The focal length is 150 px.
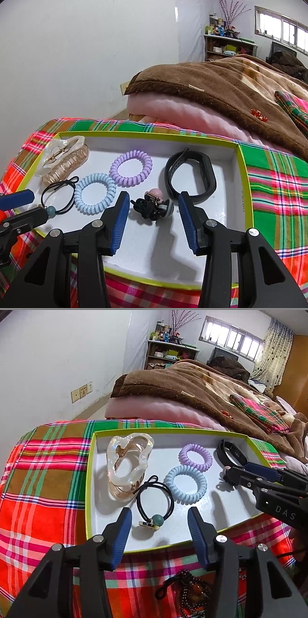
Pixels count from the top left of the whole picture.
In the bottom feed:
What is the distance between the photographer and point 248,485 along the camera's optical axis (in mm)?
138

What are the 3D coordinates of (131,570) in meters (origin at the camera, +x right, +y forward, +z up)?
(-0.022, 0.109, -0.099)

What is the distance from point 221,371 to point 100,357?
62.66 inches

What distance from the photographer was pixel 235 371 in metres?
1.580

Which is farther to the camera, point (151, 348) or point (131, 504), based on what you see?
point (151, 348)

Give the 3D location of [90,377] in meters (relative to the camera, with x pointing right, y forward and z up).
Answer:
(-0.509, 0.936, 0.697)

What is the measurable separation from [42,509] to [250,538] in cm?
26.4

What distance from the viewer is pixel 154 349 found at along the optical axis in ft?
5.576

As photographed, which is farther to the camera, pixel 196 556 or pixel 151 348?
pixel 151 348

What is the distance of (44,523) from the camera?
0.118 m

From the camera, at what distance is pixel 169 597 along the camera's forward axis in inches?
3.68

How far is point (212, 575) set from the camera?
0.110m

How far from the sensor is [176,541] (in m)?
0.134

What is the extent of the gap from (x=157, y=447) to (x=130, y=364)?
171.6cm

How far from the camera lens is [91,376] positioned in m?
0.936

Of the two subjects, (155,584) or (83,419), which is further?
(83,419)

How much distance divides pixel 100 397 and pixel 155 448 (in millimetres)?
1253
